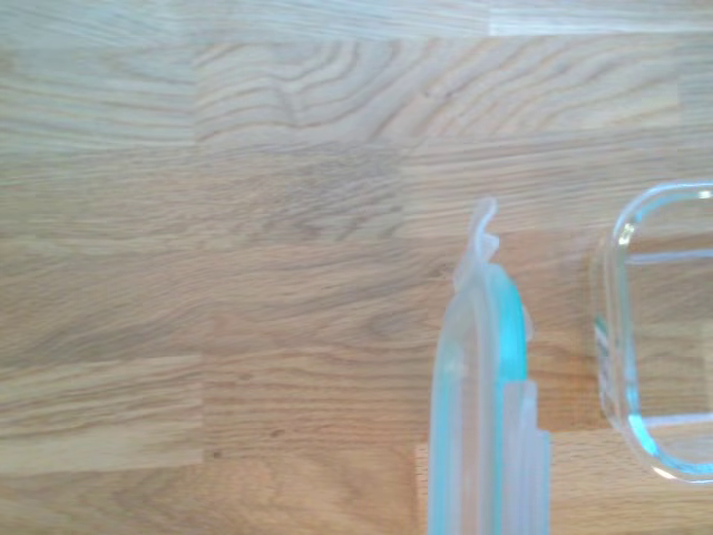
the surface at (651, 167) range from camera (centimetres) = 35.0
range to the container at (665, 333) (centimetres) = 34.1
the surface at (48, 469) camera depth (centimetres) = 30.9
